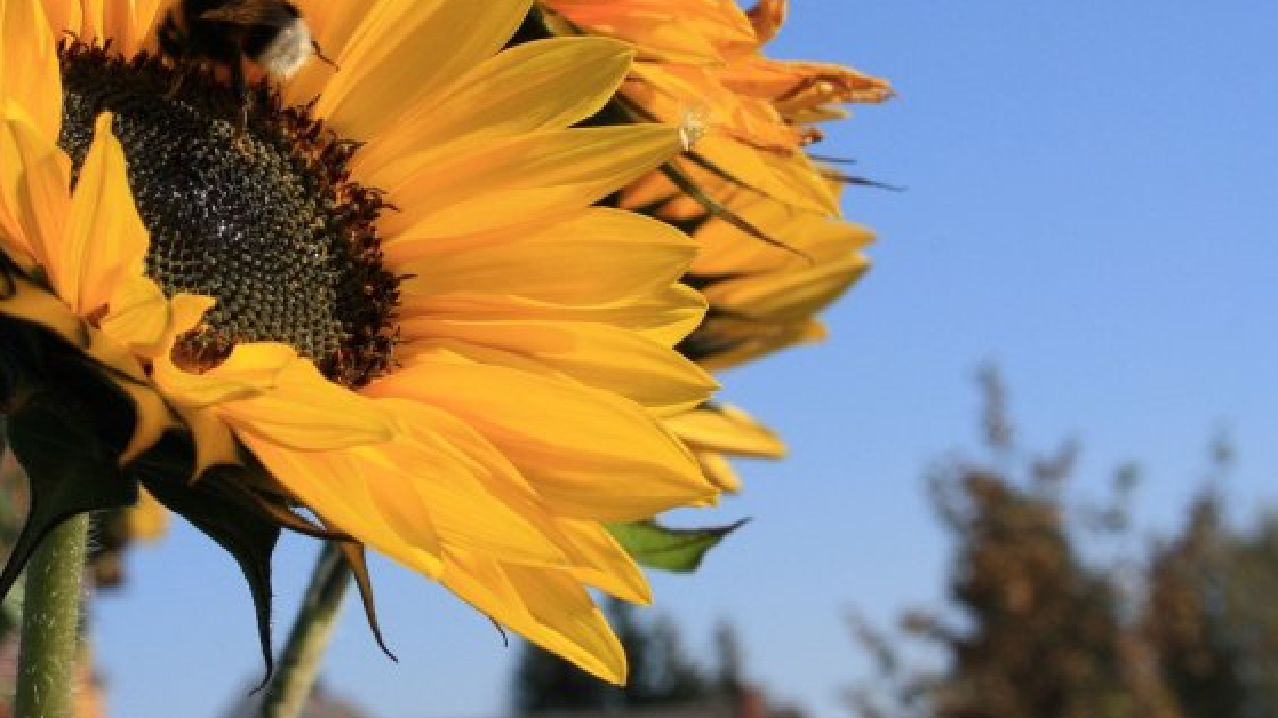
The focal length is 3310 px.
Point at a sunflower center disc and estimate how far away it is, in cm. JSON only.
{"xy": [243, 209], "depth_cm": 40.8}
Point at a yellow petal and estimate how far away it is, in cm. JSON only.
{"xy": [563, 435], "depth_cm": 35.7}
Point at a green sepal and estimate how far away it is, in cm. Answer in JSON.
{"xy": [51, 490], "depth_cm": 33.2}
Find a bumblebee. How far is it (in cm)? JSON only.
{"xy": [245, 24], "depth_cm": 38.5}
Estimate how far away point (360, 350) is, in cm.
38.3
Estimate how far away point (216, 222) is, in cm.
40.6
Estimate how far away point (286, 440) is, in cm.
32.8
